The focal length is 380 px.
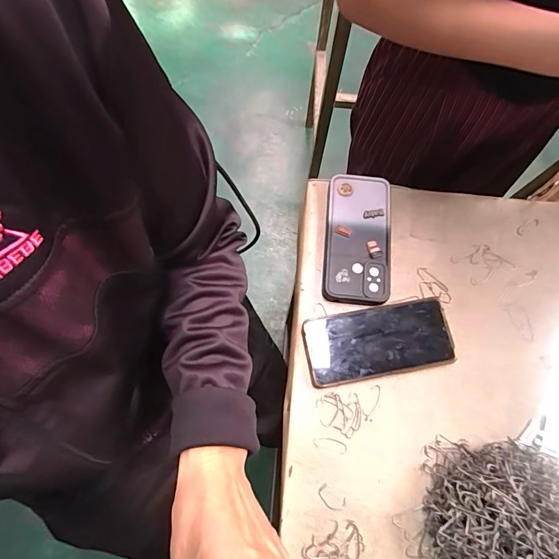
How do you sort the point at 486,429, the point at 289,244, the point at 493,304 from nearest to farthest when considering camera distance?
the point at 486,429 < the point at 493,304 < the point at 289,244

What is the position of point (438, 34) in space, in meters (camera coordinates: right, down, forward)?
(0.146, -0.225, 0.353)

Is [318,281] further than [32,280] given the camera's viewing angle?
Yes

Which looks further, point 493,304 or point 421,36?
point 493,304

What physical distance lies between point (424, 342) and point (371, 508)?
0.609 feet

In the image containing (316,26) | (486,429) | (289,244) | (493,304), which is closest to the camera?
(486,429)

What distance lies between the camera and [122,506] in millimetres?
475

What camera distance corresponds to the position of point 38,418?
224mm

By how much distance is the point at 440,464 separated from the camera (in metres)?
0.399

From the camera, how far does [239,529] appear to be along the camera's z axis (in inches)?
8.61

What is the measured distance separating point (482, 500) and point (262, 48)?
174.1 cm

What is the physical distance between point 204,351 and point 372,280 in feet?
0.815

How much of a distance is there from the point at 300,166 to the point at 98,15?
1.329 metres

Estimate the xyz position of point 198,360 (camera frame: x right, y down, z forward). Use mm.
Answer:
(-61, 61, 283)

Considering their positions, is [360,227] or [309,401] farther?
[360,227]

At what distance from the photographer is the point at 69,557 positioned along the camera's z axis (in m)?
1.039

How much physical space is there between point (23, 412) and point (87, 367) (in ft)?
0.140

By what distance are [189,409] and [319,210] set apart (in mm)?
318

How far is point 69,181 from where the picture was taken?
163 mm

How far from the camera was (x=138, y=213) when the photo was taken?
0.195 metres

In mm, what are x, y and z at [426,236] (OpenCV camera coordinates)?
(191, -55, 494)

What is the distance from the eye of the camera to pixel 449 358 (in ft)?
1.421

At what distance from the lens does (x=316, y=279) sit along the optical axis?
0.465 m
